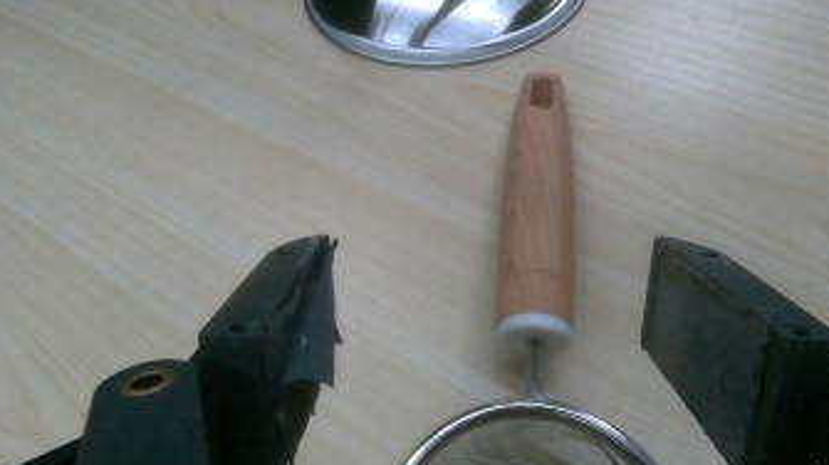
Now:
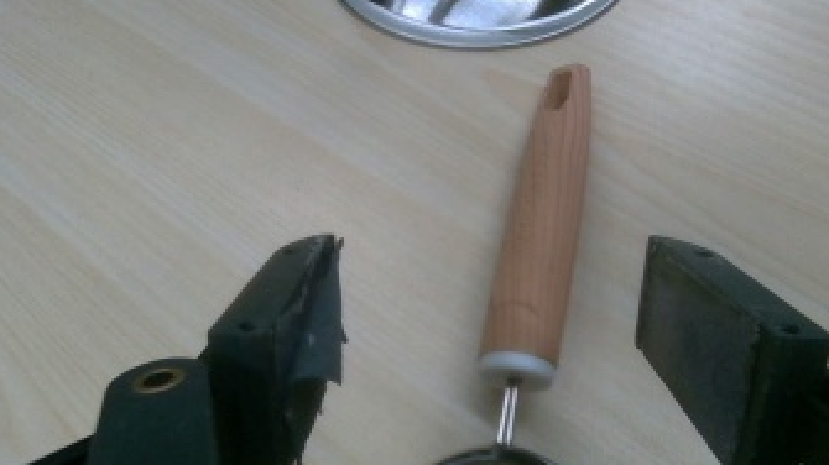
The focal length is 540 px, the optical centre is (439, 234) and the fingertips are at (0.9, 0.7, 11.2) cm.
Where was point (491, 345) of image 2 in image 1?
[509, 310]
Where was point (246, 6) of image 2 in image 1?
[239, 46]
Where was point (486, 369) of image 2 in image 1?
[505, 332]
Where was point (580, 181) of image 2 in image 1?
[569, 171]
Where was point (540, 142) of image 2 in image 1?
[535, 137]
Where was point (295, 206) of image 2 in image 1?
[294, 214]
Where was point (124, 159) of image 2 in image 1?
[135, 186]
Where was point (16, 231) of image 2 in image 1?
[38, 255]
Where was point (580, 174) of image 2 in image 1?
[568, 165]
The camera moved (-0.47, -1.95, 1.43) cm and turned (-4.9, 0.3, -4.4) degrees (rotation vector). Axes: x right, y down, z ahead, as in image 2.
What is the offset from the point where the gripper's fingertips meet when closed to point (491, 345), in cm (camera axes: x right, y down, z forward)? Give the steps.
In image 1: (509, 310)
Lens distortion: small
With the camera's turn undone = (509, 310) rotated by (4.9, -0.3, 4.4) degrees = (501, 268)
Disparity in y = 268 - 345 = -77 px
Pixels from centre = 268 - 234 = 34 px
Depth = (focal length * move down - pixels from centre * move ahead) / disparity = (540 * (-1.95) - 34 * 1.43) / (-77) = (-1053 - 48.62) / (-77) = -1101.62 / (-77) = 14.3 cm
Right of the camera = (x - centre x) * depth / focal length = (491 - 439) * 14.3 / 540 = 1.4 cm
Down from the camera = (y - centre y) * depth / focal length = (345 - 234) * 14.3 / 540 = 2.9 cm
Offset = (right, down, depth) - fingertips = (1.4, 2.9, 14.3) - (0.9, 0.7, 11.2) = (0.5, 2.2, 3.1) cm
Between the fingers? no
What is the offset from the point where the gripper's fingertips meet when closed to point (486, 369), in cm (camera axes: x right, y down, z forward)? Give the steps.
In image 1: (505, 332)
Lens distortion: small
With the camera's turn undone = (505, 332) rotated by (4.9, -0.3, 4.4) degrees = (495, 289)
Disparity in y = 289 - 369 = -80 px
Pixels from centre = 289 - 234 = 55 px
Depth = (focal length * move down - pixels from centre * move ahead) / disparity = (540 * (-1.95) - 55 * 1.43) / (-80) = (-1053 - 78.65) / (-80) = -1131.65 / (-80) = 14.1 cm
Right of the camera = (x - centre x) * depth / focal length = (486 - 439) * 14.1 / 540 = 1.2 cm
Down from the camera = (y - centre y) * depth / focal length = (369 - 234) * 14.1 / 540 = 3.5 cm
Offset = (right, down, depth) - fingertips = (1.2, 3.5, 14.1) - (0.9, 0.7, 11.2) = (0.3, 2.8, 2.9) cm
Between the fingers? no
